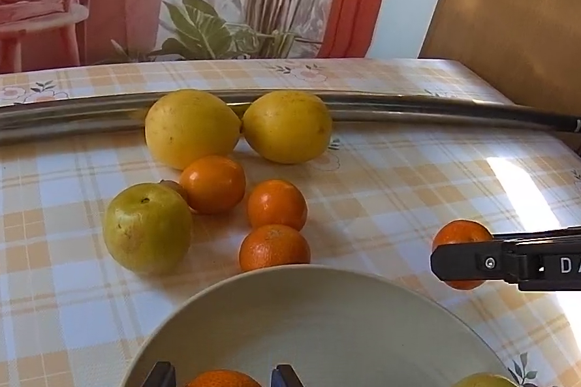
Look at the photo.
### Check this for me: is the yellow-green fruit seen at <190, 124> narrower than 13 cm?
Yes

### Assuming the camera doesn't move, which way should the yellow-green fruit seen at <190, 124> be pushed sideways so it sits in the horizontal centre of the image?
Right

### To get to the yellow-green fruit seen at <190, 124>, what vertical direction in the photo does the cream plate seen at <354, 334> need to move in?
Up

### Relative to the yellow-green fruit seen at <190, 124>, tell me if the cream plate seen at <354, 334> is right or left in the image.
Right

